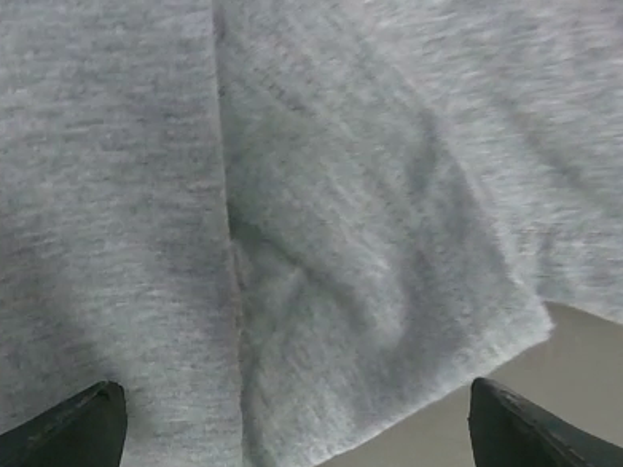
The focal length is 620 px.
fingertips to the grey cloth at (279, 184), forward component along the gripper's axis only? Approximately 34mm.
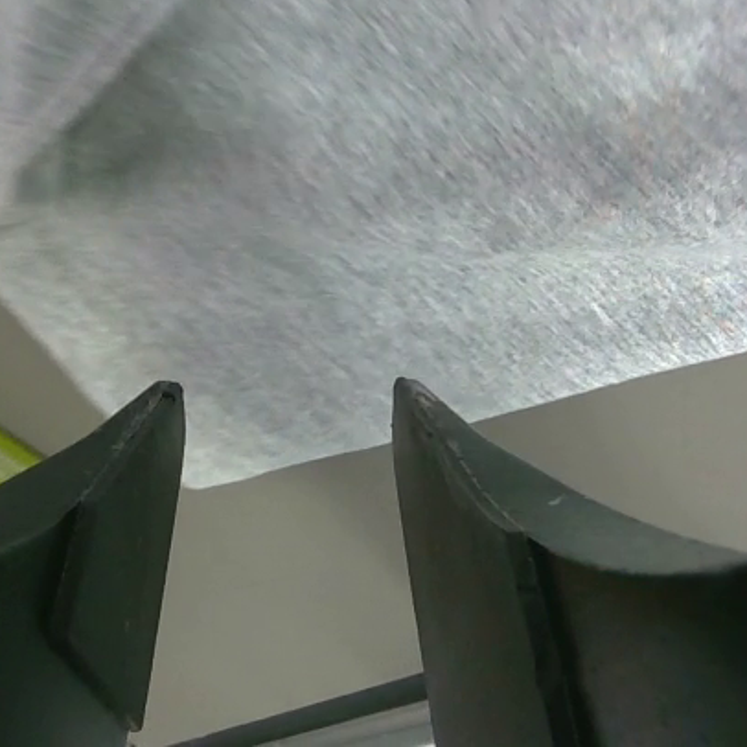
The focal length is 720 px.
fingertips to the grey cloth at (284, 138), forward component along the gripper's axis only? Approximately 63mm.
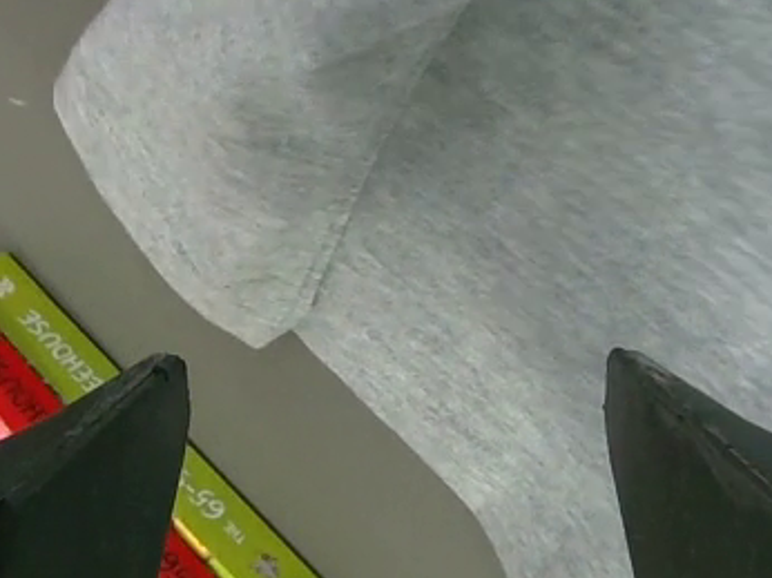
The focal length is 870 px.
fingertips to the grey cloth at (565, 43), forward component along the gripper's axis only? Approximately 63mm.
